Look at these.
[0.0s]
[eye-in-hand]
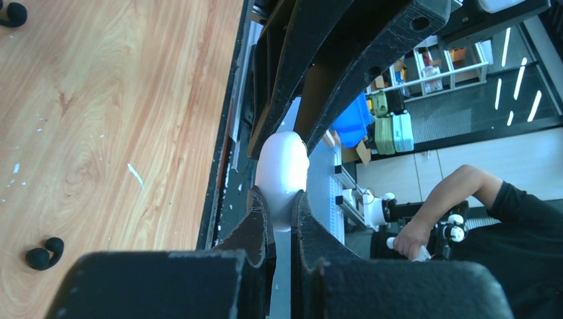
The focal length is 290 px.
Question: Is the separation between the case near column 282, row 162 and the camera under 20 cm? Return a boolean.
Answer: True

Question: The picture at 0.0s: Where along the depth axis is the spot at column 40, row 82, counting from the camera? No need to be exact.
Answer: Close to 26 cm.

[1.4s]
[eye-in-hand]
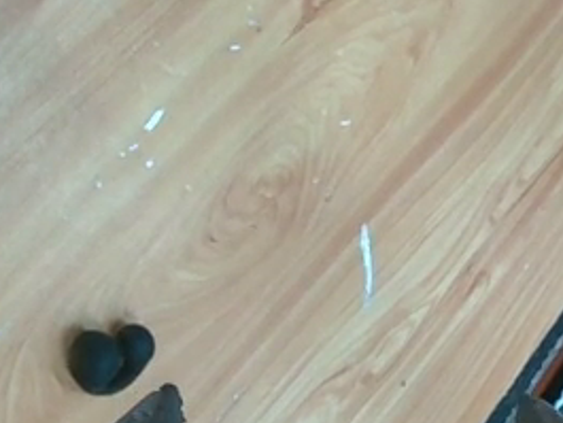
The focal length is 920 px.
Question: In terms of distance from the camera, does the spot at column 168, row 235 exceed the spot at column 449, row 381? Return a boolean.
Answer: False

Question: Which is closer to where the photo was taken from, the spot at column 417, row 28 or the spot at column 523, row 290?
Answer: The spot at column 417, row 28 is nearer.

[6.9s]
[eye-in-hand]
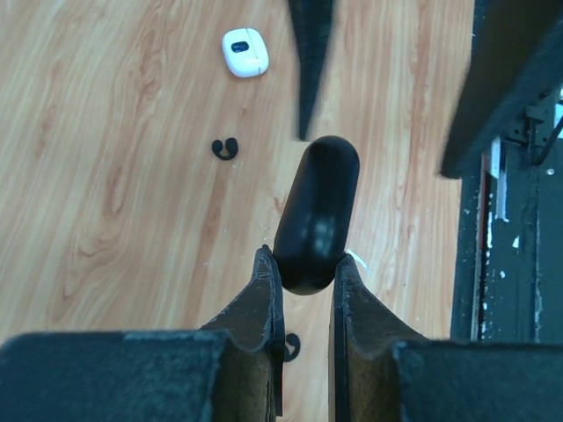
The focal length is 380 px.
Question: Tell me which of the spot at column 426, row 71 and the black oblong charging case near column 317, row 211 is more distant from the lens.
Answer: That's the spot at column 426, row 71.

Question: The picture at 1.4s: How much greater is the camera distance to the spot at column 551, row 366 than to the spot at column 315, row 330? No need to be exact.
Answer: It's 10 cm farther away.

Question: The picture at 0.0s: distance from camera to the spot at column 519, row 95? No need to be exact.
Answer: The camera is 359 cm from the spot at column 519, row 95.

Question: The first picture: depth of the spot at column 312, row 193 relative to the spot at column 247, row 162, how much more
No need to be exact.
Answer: About 23 cm.

